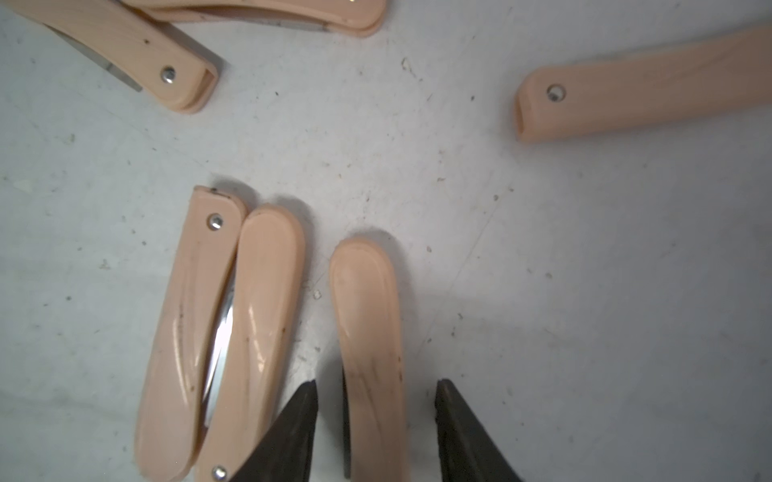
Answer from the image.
Which horizontal and vertical shift centers the end effector on the peach-pink fruit knife @ (368, 317)?
Answer: Go 0.3 centimetres left and 2.8 centimetres up.
Along the approach direction, how far is the peach-pink fruit knife @ (368, 317) past the fingertips?
Answer: 0.5 centimetres ahead.
